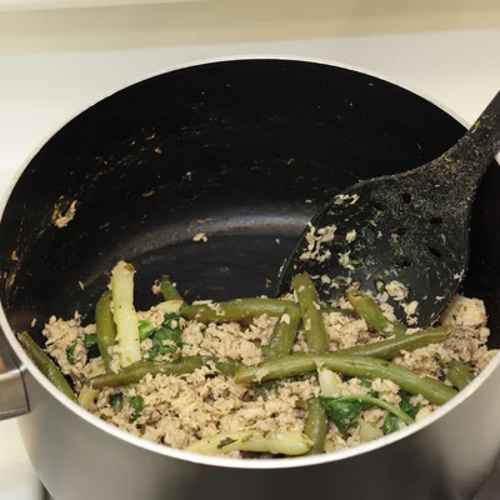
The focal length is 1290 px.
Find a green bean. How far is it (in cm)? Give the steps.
Pixel: (350, 369)
Endpoints: (238, 371), (455, 391)
Apparent span = √((455 - 238)² + (391 - 371)²) = 218 px
True span ≈ 8.4 cm
Distance from the camera = focal length · true span / apparent span = 1290 · 8.4 / 218 = 49.7 cm
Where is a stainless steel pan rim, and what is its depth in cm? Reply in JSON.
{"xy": [259, 464], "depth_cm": 39.5}
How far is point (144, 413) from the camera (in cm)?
49.8
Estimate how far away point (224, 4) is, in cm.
57.8
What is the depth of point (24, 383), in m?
0.426
